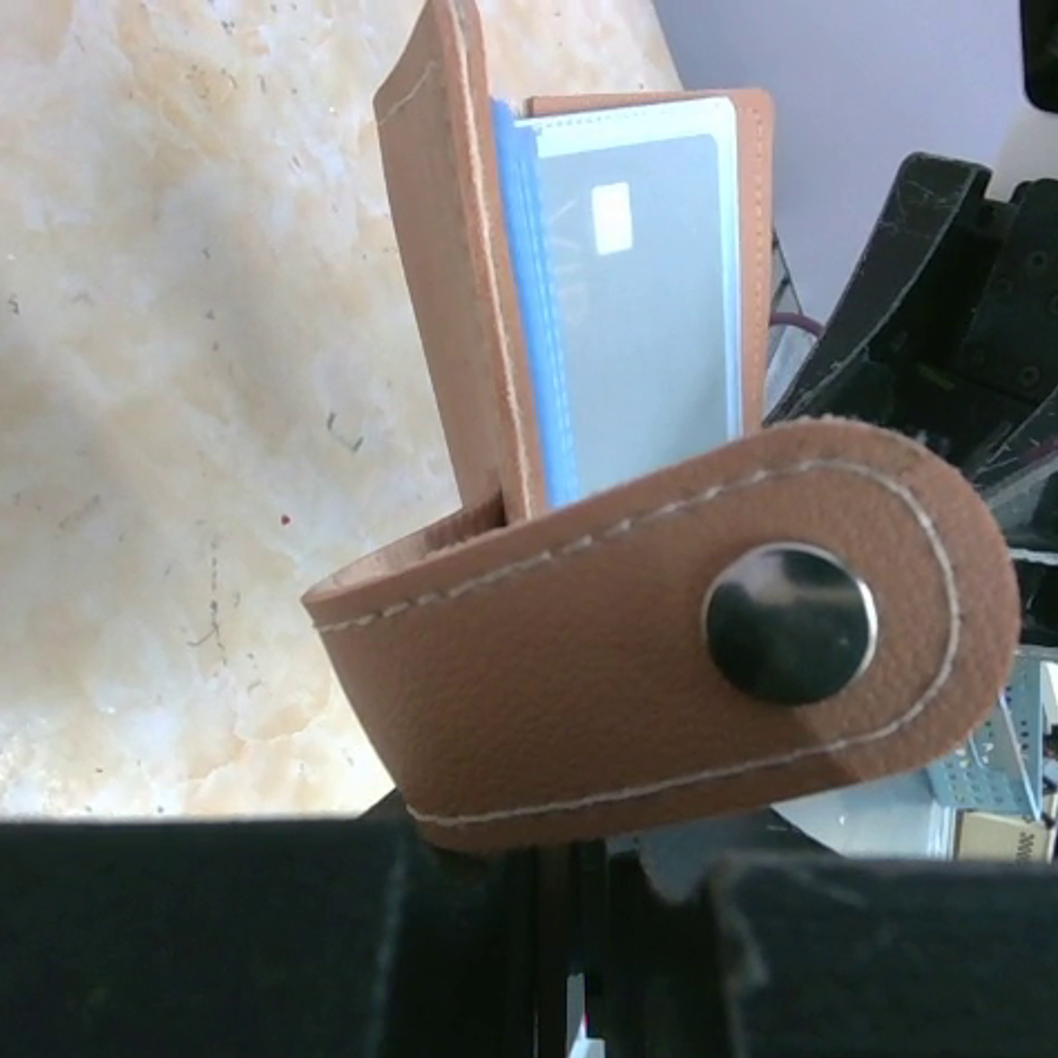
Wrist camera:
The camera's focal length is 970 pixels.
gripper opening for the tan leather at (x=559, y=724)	2.3 centimetres
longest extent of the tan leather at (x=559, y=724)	4.6 centimetres
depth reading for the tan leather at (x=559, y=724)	6.8 centimetres
